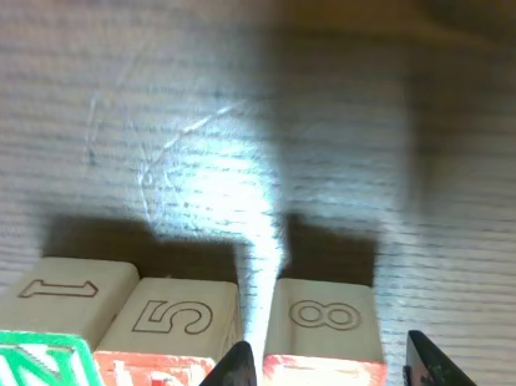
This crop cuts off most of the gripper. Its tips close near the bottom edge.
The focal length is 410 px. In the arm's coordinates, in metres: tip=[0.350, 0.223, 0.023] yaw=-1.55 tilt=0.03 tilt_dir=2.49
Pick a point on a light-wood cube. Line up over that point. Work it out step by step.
Light-wood cube: pixel (175, 331)
Going straight down, the gripper lands at: (318, 363)
Gap right in the picture ≈ -0.037 m
Gap up in the picture ≈ 0.002 m
Picture right, in the arm's axes = (cos(yaw), sin(yaw)) = (cos(-1.55), sin(-1.55)) = (0.021, -1.000)
Picture up, in the arm's axes = (-sin(yaw), cos(yaw)) = (1.000, 0.021)
Move = gap right · picture right + gap up · picture up = -0.037 · (0.021, -1.000) + 0.002 · (1.000, 0.021) = (0.001, 0.037) m
Goal = tip + move = (0.350, 0.223) + (0.001, 0.037) = (0.351, 0.260) m
Length of the move = √(0.001² + 0.037²) = 0.037 m
Lined up before moving (within 0.02 m)? 0.037 ≥ 0.02, so no
